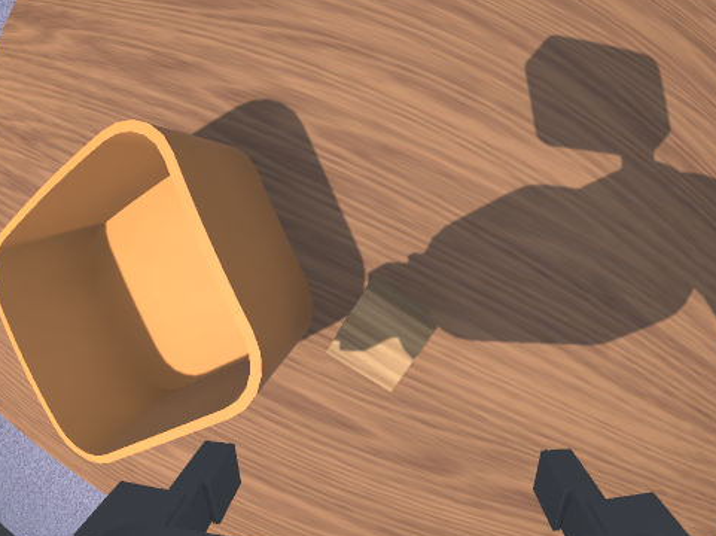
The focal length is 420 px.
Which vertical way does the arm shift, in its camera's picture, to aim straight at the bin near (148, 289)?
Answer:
up
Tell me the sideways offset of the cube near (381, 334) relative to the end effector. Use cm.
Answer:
left: 0.3
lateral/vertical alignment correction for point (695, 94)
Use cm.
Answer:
right: 15.7 / up: 13.6
